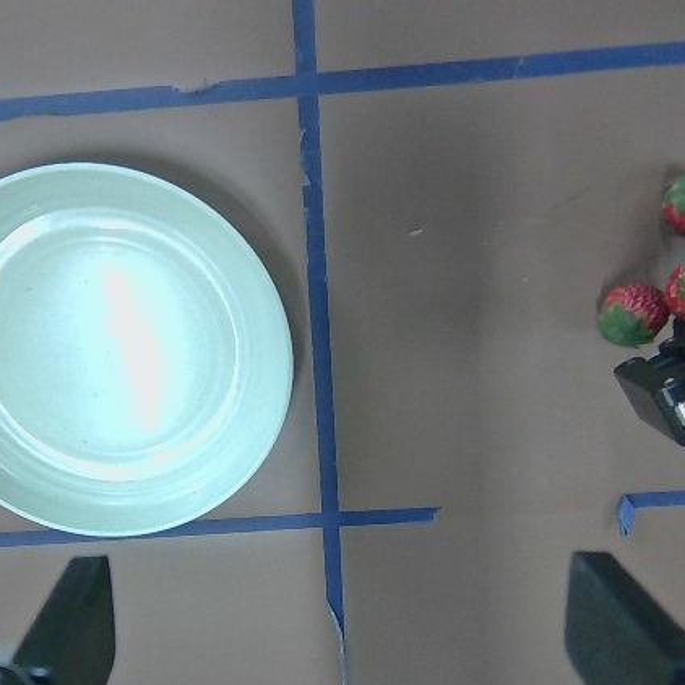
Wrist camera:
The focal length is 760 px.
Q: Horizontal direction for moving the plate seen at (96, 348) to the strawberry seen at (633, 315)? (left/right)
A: right
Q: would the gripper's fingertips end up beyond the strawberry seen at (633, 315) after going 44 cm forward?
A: Yes
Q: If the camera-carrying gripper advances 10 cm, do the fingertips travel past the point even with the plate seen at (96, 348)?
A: No
